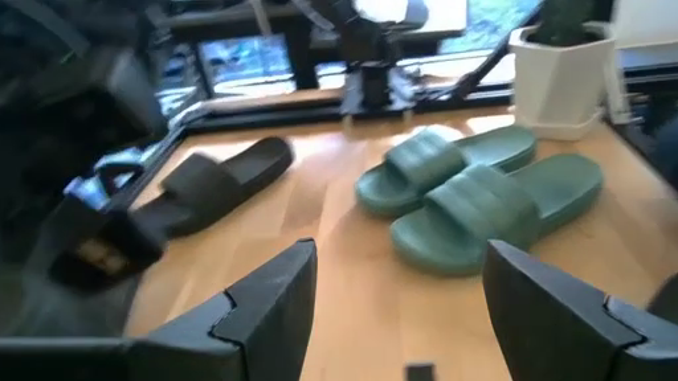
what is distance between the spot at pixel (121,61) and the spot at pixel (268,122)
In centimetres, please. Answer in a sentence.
The spot at pixel (268,122) lies at a distance from the spot at pixel (121,61) of about 55.7 centimetres.

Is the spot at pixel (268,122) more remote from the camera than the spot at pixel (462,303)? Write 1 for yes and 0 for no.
1

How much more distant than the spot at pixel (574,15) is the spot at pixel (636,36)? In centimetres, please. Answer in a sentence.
Relative to the camera, the spot at pixel (636,36) is deeper than the spot at pixel (574,15) by 227.1 centimetres.

